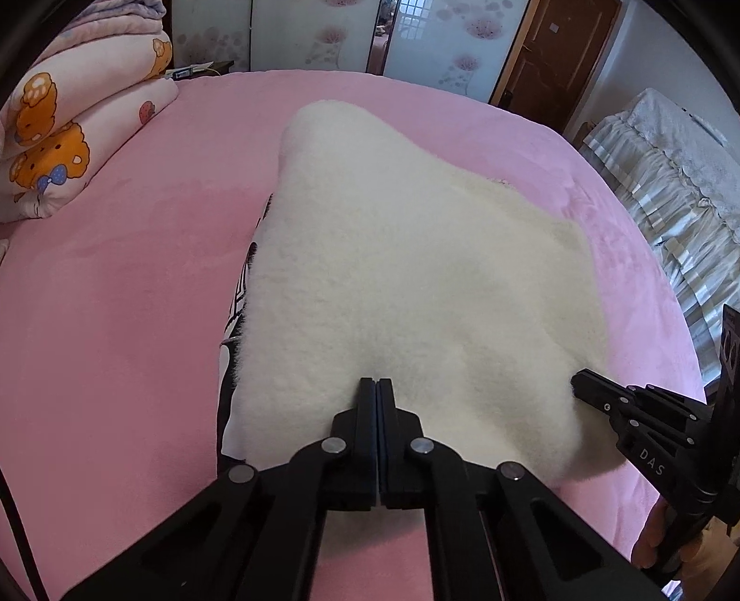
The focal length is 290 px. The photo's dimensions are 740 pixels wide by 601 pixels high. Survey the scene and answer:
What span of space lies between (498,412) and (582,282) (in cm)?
14.8

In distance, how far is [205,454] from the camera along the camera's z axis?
0.664 feet

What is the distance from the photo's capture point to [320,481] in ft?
0.195

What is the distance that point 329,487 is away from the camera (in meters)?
0.062

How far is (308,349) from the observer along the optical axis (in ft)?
0.370

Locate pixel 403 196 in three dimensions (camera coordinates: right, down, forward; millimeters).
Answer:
(21, -66, 175)

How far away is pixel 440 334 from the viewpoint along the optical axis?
14.6cm

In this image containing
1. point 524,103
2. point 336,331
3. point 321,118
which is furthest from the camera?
point 524,103

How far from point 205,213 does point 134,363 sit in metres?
0.226

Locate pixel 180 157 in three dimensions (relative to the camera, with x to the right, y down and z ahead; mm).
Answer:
(-365, -284, 431)

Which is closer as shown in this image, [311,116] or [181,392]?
[311,116]

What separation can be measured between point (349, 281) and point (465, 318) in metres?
0.070

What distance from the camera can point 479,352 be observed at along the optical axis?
15.0 cm

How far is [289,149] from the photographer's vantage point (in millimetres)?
172

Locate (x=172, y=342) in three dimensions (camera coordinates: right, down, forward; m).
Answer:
(-0.205, 0.041, 0.250)

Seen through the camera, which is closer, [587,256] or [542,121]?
[587,256]

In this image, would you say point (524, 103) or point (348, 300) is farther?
point (524, 103)

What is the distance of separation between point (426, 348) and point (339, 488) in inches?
3.48

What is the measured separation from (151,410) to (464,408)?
0.274 metres

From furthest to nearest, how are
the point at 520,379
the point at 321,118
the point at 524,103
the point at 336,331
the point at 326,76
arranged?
the point at 524,103 → the point at 326,76 → the point at 321,118 → the point at 520,379 → the point at 336,331

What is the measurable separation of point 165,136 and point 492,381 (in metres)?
0.774

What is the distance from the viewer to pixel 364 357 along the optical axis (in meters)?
0.122

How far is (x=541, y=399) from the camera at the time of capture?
0.147 metres
